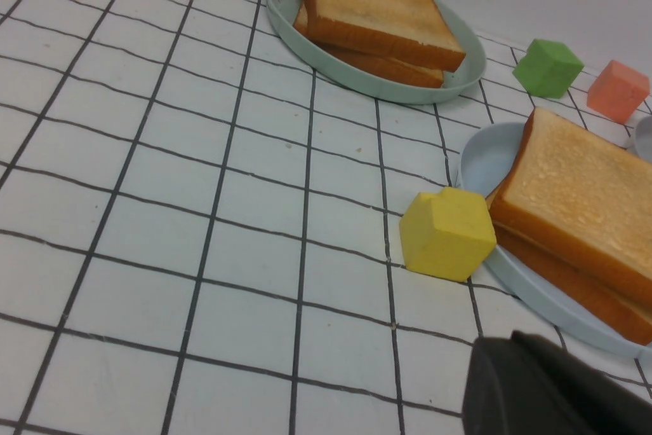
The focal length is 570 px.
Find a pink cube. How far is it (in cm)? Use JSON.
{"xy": [619, 89], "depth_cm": 50.8}
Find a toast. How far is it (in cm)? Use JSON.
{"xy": [397, 29], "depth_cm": 41.3}
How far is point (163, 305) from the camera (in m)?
0.239
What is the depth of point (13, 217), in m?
0.246
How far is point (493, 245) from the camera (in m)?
0.291
